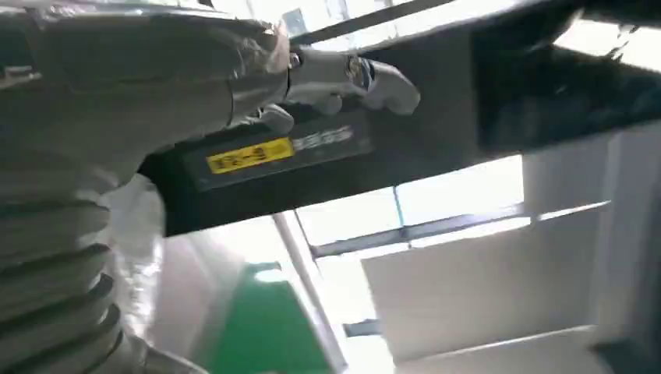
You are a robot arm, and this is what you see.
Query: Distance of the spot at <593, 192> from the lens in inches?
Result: About 78.6 inches from the camera.
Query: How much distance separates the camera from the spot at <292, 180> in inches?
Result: I'd say 15.0 inches.
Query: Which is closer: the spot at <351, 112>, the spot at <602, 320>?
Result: That's the spot at <351, 112>.
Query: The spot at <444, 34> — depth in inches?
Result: Depth: 12.0 inches.
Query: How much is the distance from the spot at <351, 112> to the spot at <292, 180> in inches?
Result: About 4.0 inches.
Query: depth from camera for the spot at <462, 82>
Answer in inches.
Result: Looks like 12.7 inches.
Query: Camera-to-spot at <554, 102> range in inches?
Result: Its depth is about 12.8 inches.
